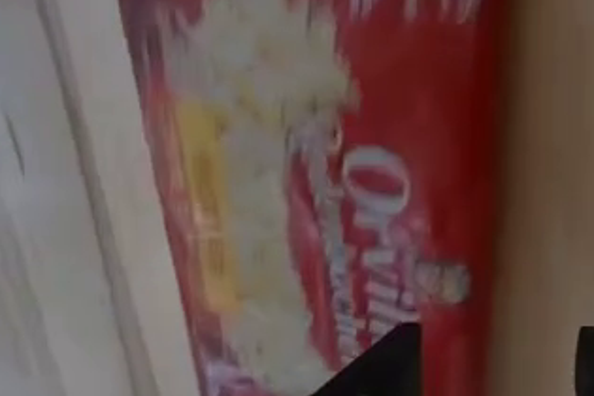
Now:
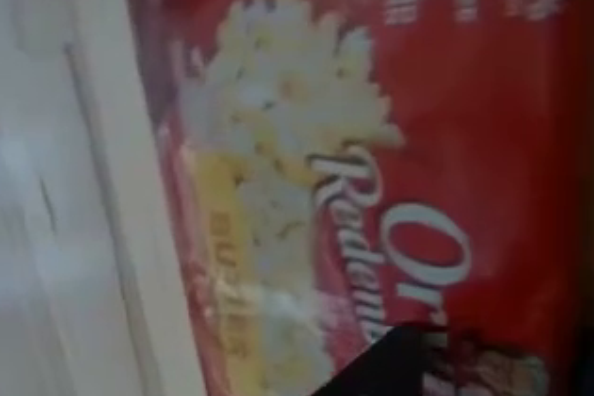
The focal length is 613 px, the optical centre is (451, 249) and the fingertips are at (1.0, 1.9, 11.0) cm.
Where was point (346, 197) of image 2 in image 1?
[313, 143]
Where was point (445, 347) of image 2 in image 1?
[392, 262]
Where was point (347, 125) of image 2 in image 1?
[313, 86]
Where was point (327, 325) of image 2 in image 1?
[295, 247]
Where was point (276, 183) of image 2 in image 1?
[254, 131]
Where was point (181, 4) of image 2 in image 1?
out of view
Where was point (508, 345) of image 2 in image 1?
[440, 257]
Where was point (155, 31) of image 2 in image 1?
out of view
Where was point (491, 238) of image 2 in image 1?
[425, 176]
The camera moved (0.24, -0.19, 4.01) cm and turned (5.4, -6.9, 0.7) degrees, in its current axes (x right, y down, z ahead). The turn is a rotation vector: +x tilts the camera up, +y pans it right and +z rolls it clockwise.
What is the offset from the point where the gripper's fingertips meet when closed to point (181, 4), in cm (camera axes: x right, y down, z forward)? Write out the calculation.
Match in image 1: out of view, so can't triangulate
Depth by eye ~ 12.2 cm
Right of the camera = (x - centre x) * depth / focal length = (181 - 451) * 12.2 / 613 = -5.4 cm
Down from the camera = (y - centre y) * depth / focal length = (4 - 249) * 12.2 / 613 = -4.9 cm
From the fingertips = (right, down, depth) - fingertips = (-5.4, -4.9, 12.2) - (1.0, 1.9, 11.0) = (-6.4, -6.8, 1.2) cm
Between the fingers? no
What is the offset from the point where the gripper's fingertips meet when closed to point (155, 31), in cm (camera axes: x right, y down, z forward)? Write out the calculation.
Match in image 1: out of view, so can't triangulate
Depth by eye ~ 12.8 cm
Right of the camera = (x - centre x) * depth / focal length = (155 - 451) * 12.8 / 613 = -6.2 cm
Down from the camera = (y - centre y) * depth / focal length = (31 - 249) * 12.8 / 613 = -4.6 cm
From the fingertips = (right, down, depth) - fingertips = (-6.2, -4.6, 12.8) - (1.0, 1.9, 11.0) = (-7.2, -6.5, 1.8) cm
Between the fingers? no
